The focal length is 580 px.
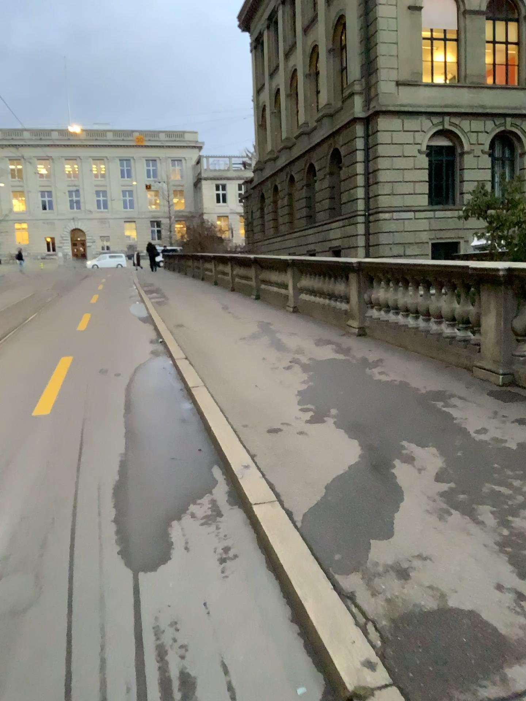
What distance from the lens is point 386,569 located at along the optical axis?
8.13 feet

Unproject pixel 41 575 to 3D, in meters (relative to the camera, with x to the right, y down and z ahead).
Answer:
(-1.03, 1.09, 2.72)

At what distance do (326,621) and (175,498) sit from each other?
5.00 feet

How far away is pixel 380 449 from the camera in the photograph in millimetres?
3885

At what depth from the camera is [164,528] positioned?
3.12 meters

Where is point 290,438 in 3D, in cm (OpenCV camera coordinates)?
(21, 69, 421)

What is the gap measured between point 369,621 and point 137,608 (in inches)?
38.1

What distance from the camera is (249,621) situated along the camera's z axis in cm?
232

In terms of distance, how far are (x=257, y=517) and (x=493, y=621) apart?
1.32m

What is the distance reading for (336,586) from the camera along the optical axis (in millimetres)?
2396

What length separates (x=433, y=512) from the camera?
2959 mm

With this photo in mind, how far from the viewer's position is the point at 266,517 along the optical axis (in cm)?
307

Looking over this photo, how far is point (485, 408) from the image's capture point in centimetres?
460

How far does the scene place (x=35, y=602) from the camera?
251cm

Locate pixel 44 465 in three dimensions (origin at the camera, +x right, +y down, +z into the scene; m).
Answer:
(-1.54, 0.87, 4.12)

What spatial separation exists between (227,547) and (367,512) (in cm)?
74
